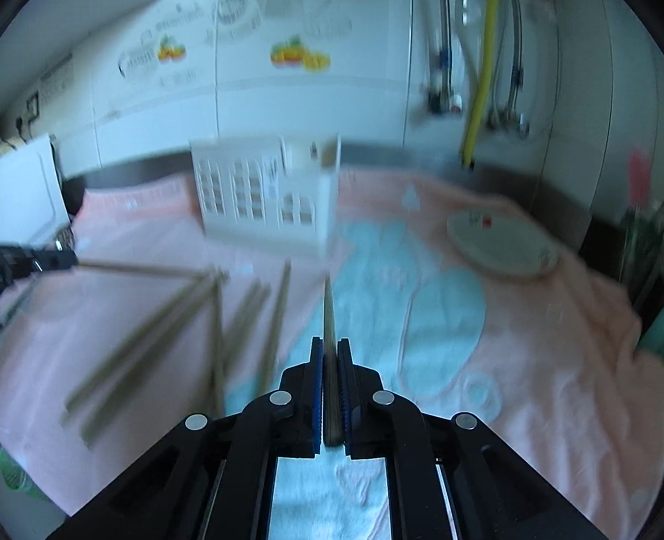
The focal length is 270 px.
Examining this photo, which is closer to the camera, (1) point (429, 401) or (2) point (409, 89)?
(1) point (429, 401)

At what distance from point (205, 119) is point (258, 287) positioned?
1.147ft

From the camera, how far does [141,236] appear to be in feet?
1.193

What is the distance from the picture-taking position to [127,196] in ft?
1.426

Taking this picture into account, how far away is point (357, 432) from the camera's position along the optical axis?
0.065 meters

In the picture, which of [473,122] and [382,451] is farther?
[473,122]

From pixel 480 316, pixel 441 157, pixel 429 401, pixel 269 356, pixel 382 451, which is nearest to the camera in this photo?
pixel 382 451

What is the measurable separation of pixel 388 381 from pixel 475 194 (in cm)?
40.0

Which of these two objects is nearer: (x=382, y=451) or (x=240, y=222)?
(x=382, y=451)

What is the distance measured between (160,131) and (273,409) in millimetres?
555

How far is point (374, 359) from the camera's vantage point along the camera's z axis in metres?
0.213

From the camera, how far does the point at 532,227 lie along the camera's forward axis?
14.71 inches

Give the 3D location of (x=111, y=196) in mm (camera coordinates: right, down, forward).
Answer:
(-479, -167, 427)

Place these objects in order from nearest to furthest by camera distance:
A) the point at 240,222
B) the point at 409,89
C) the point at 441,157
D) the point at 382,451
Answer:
the point at 382,451, the point at 240,222, the point at 409,89, the point at 441,157

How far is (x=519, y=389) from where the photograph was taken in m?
0.178

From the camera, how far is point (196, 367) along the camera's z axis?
19.3 centimetres

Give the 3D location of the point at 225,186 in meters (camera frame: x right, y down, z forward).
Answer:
(-0.131, -0.104, 0.305)

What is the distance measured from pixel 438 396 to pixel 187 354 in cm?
21.2

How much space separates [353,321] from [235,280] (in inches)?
5.50

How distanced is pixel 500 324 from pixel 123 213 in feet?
2.159

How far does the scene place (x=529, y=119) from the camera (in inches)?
14.25

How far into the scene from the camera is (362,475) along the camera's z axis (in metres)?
0.135

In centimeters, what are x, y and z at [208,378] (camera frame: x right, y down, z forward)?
(-9.7, 8.6, 18.6)
